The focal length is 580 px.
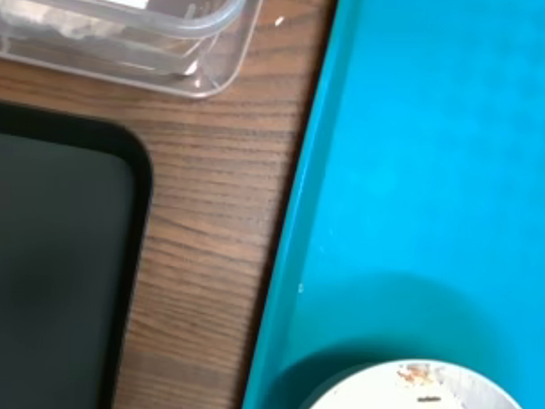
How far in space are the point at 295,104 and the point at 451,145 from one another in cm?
8.2

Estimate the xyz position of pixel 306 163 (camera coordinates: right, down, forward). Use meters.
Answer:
(0.016, -0.020, 0.298)

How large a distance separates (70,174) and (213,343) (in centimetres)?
11.3

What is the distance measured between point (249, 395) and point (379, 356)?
7.0cm

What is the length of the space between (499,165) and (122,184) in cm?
19.3

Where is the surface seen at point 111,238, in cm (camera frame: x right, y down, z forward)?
(-8.1, 1.7, 28.5)

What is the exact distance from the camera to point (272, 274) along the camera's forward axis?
0.291 meters

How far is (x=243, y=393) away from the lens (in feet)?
0.964

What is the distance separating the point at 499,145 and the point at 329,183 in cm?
9.0

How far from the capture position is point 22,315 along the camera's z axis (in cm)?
27.6

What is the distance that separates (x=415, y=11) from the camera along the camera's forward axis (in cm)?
31.4

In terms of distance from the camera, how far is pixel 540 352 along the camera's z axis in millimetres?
318

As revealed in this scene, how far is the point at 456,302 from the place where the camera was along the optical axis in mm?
312

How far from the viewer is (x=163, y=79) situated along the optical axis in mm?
291

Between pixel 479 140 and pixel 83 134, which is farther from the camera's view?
pixel 479 140

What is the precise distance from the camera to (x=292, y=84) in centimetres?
30.5

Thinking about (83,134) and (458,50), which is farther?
(458,50)

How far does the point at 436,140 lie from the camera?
314 millimetres

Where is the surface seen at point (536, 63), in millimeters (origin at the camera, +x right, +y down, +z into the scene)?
(133, -71, 324)

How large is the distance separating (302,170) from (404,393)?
12.1 centimetres
